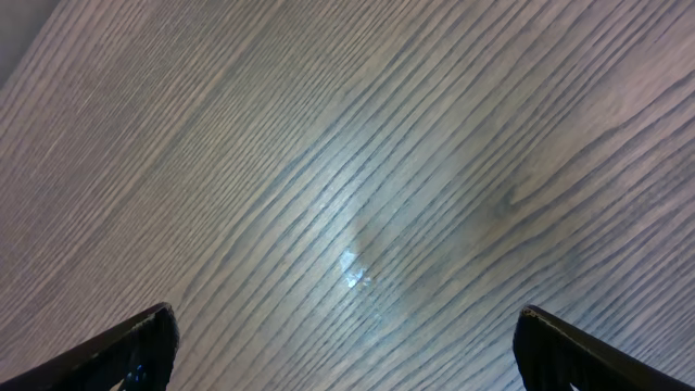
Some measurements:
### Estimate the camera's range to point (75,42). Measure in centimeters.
I'd say 29 centimeters.

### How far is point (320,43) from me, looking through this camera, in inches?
Looks like 10 inches.

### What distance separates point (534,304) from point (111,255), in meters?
That's roughly 0.31 meters.

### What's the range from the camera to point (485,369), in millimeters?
Estimated at 215 millimeters.

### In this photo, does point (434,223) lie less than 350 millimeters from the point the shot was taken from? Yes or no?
yes

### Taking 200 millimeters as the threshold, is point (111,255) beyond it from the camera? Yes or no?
yes

